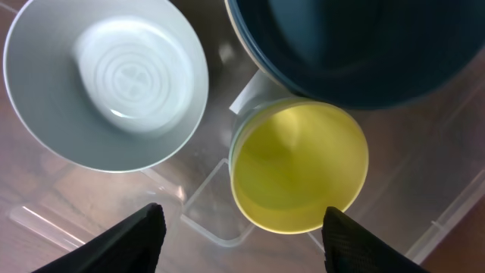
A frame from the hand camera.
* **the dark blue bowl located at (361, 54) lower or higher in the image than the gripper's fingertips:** Higher.
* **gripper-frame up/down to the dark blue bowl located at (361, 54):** Up by 5 cm.
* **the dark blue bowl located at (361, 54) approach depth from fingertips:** 15 cm.
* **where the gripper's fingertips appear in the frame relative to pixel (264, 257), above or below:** Above.
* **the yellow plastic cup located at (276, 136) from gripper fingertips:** 14 cm.
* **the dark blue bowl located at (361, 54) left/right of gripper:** Right.
